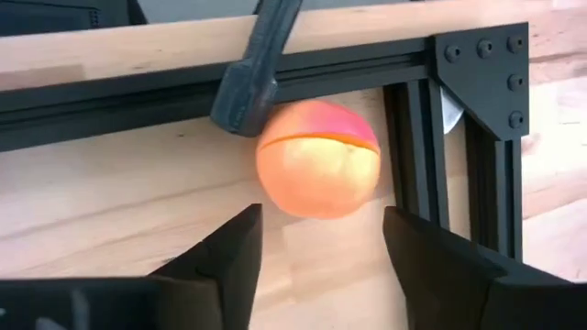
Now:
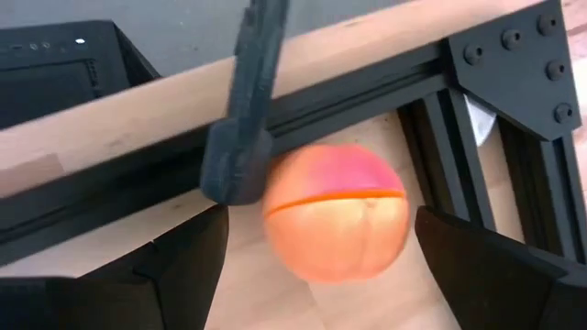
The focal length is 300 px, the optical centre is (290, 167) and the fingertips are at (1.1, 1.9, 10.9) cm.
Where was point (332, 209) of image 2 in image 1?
[320, 146]
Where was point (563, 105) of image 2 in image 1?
[517, 113]
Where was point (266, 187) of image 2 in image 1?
[265, 127]
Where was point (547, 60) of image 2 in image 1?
[510, 73]
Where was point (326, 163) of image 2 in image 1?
[320, 112]
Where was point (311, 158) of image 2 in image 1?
[308, 106]
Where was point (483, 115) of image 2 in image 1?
[453, 108]
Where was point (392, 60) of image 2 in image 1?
[386, 44]
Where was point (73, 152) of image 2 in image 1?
[99, 64]
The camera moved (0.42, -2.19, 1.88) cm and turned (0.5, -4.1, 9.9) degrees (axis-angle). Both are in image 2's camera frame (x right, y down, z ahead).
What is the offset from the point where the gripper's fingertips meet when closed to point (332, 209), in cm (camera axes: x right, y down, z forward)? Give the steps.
Match in image 1: (320, 146)
Lens distortion: small
With the camera's turn undone = (320, 146) rotated by (-0.5, 4.1, -9.9) degrees = (338, 142)
Disparity in y = 142 − 209 = -67 px
Pixels from centre = 142 − 167 = -25 px
Depth = (focal length × move down − pixels from centre × move ahead) / disparity = (300 × (-2.19) − (-25) × 1.88) / (-67) = (-657 − (-47)) / (-67) = -610 / (-67) = 9.1 cm
Right of the camera = (x − centre x) × depth / focal length = (332 − 290) × 9.1 / 300 = 1.3 cm
Down from the camera = (y − centre y) × depth / focal length = (209 − 167) × 9.1 / 300 = 1.3 cm
From the fingertips = (right, down, depth) − fingertips = (1.3, 1.3, 9.1) − (1.1, 1.9, 10.9) = (0.2, -0.6, -1.8) cm
Would the fingertips close on that exact spot? maybe
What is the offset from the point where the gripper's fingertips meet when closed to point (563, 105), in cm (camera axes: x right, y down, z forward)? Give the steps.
Match in image 1: (517, 113)
Lens distortion: small
With the camera's turn undone = (517, 113) rotated by (-0.5, 4.1, -9.9) degrees = (539, 70)
Disparity in y = 70 − 105 = -35 px
Pixels from centre = 70 − 167 = -97 px
Depth = (focal length × move down − pixels from centre × move ahead) / disparity = (300 × (-2.19) − (-97) × 1.88) / (-35) = (-657 − (-182.36)) / (-35) = -474.64 / (-35) = 13.6 cm
Right of the camera = (x − centre x) × depth / focal length = (563 − 290) × 13.6 / 300 = 12.4 cm
Down from the camera = (y − centre y) × depth / focal length = (105 − 167) × 13.6 / 300 = -2.8 cm
From the fingertips = (right, down, depth) − fingertips = (12.4, -2.8, 13.6) − (1.1, 1.9, 10.9) = (11.3, -4.7, 2.7) cm
Would the fingertips close on that exact spot? no
